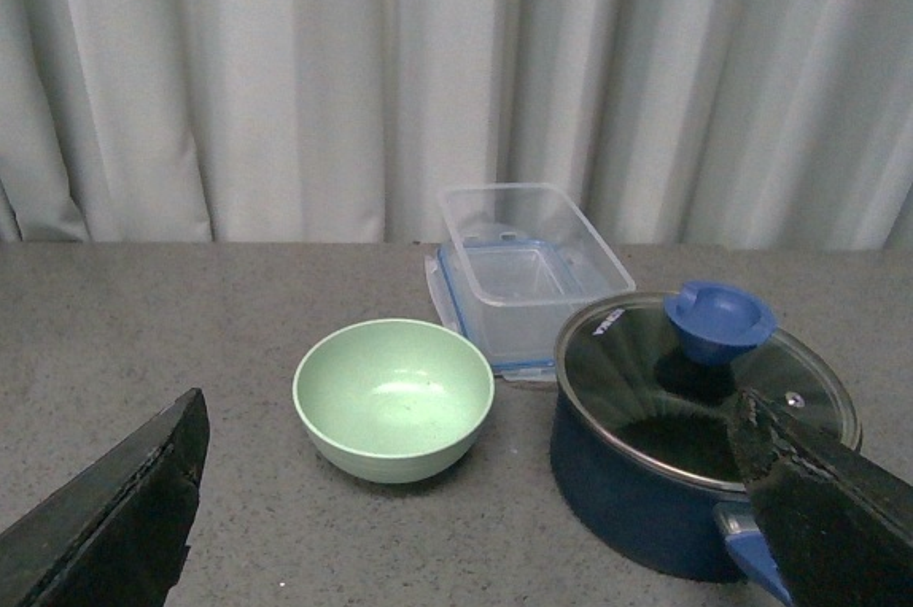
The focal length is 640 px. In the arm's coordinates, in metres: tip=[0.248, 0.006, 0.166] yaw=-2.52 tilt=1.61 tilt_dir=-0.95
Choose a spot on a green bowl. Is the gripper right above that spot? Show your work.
Green bowl: at (392, 399)
Where the gripper would land: below the image
Error right in the image ≈ -0.024 m
Error up in the image ≈ 0.301 m
Image right, in the arm's axes = (cos(yaw), sin(yaw)) = (cos(-2.52), sin(-2.52)) = (-0.813, -0.582)
Image up, in the arm's axes = (-sin(yaw), cos(yaw)) = (0.582, -0.813)
Move = error right × image right + error up × image up = -0.024 × (-0.813, -0.582) + 0.301 × (0.582, -0.813) = (0.195, -0.231) m
Goal = tip + move = (0.248, 0.006) + (0.195, -0.231) = (0.443, -0.225) m
Length of the move = √(0.195² + (-0.231)²) = 0.302 m
Lined up (within 0.02 m)? 0.302 ≥ 0.02, so no
